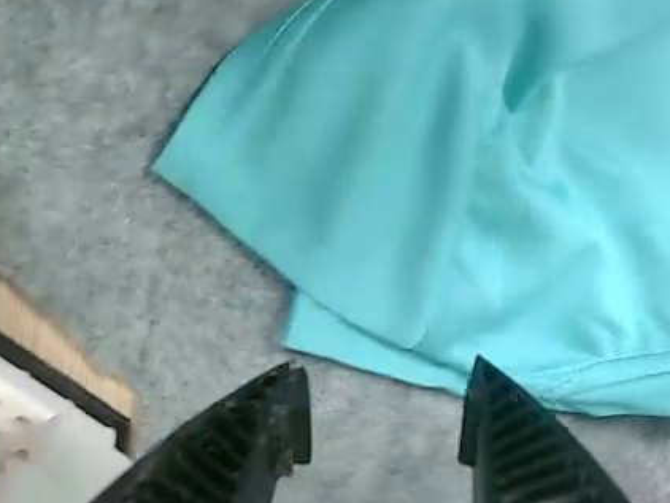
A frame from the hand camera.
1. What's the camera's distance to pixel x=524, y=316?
It's roughly 9.9 in from the lens.
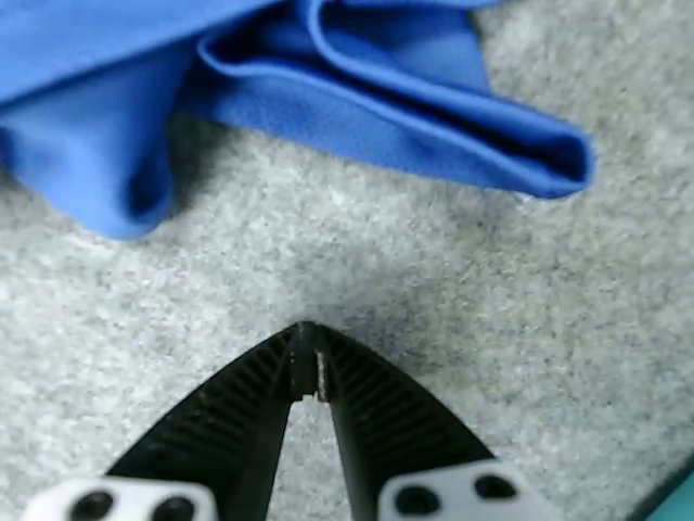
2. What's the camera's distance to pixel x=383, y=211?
It's roughly 4.7 in from the lens.
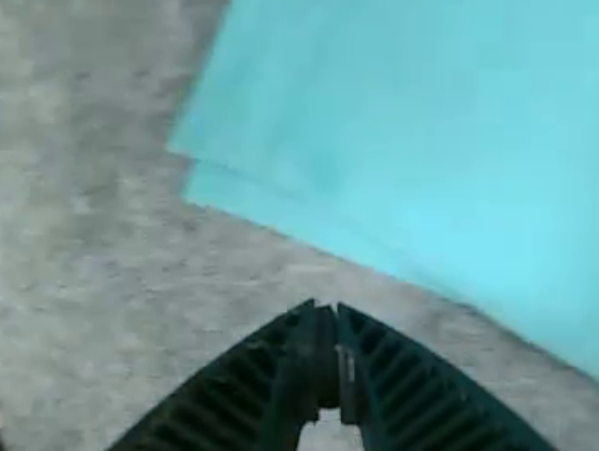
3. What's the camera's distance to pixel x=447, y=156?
It's roughly 5.5 in from the lens.
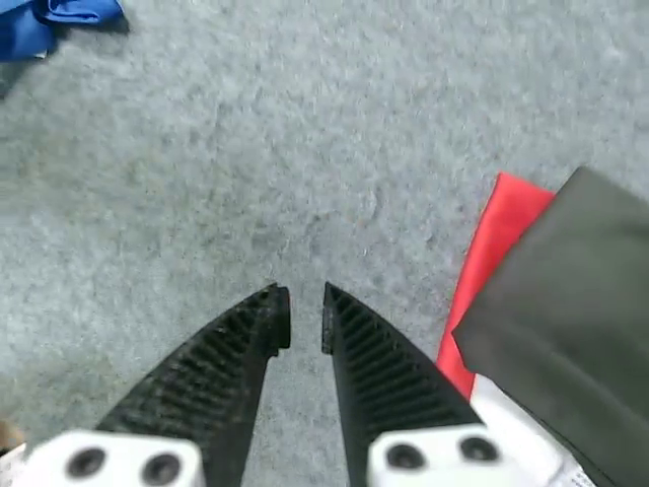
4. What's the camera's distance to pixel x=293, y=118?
It's roughly 12.5 in from the lens.
